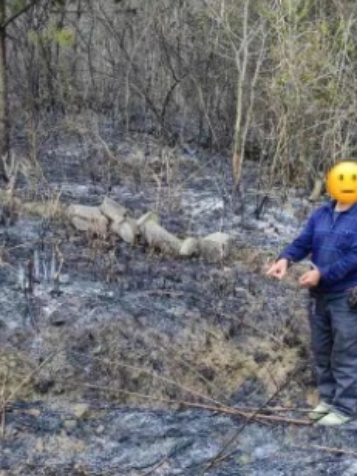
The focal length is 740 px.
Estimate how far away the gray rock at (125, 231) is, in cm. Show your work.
Edges: (110, 229), (137, 229)
True size ≈ 16.9 cm
Size in the image = 137 - 110 = 27 px
Distance = focal length × true size / size in the image = 740 × 16.9 / 27 = 463.2 cm
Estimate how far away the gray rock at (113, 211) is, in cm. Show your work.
Edges: (101, 203), (125, 218)
True size ≈ 18.6 cm
Size in the image = √((125 - 101)² + (218 - 203)²) = 28 px
Distance = focal length × true size / size in the image = 740 × 18.6 / 28 = 491.6 cm
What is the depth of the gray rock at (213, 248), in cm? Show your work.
Edges: (198, 243), (231, 243)
True size ≈ 20.3 cm
Size in the image = 231 - 198 = 33 px
Distance = focal length × true size / size in the image = 740 × 20.3 / 33 = 455.2 cm
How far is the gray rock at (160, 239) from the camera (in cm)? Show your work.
Edges: (140, 225), (179, 253)
True size ≈ 29.4 cm
Size in the image = √((179 - 140)² + (253 - 225)²) = 48 px
Distance = focal length × true size / size in the image = 740 × 29.4 / 48 = 453.2 cm
